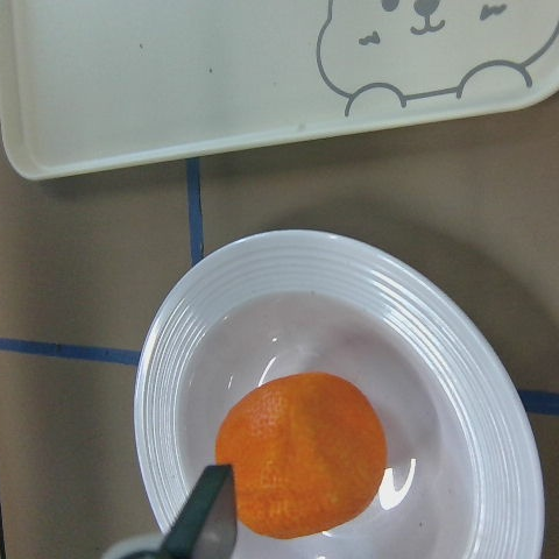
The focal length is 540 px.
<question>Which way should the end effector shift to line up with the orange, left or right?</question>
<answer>left</answer>
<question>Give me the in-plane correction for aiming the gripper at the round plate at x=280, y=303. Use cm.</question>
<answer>5 cm to the left / 3 cm up</answer>
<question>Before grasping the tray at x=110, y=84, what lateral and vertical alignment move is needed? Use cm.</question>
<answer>16 cm to the left / 16 cm up</answer>
